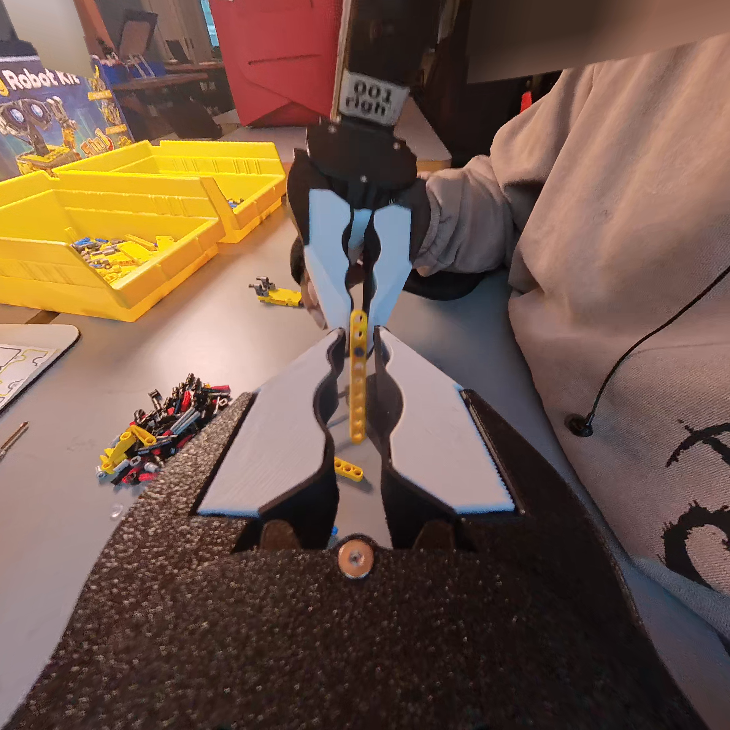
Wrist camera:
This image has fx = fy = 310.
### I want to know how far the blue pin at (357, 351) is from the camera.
About 15.3 centimetres.

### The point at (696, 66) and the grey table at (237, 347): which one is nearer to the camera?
The point at (696, 66), it seems.

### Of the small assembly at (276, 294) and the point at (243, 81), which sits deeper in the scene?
It's the point at (243, 81).

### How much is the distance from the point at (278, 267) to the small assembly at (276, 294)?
8.8 centimetres

